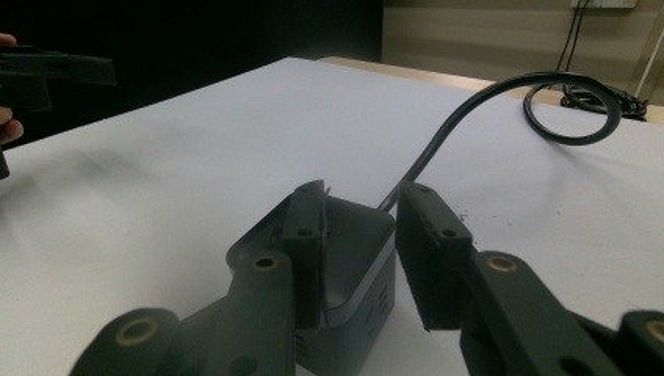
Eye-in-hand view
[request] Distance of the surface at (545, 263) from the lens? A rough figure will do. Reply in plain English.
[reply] Its depth is about 20 cm.
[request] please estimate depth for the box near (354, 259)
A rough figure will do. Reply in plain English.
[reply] Its depth is about 14 cm.
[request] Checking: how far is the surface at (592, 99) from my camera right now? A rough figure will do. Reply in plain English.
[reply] I'd estimate 37 cm.
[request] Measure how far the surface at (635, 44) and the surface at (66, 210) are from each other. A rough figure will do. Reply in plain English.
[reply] About 155 cm, straight-line.
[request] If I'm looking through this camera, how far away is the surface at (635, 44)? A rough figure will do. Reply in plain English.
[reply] I'd say 111 cm.
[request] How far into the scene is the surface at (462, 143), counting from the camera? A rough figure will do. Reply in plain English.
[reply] The camera is 32 cm from the surface at (462, 143).
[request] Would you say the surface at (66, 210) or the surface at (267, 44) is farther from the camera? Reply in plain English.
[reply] The surface at (267, 44), it's more distant.
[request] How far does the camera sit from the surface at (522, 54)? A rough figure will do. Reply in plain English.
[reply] 128 cm or so.
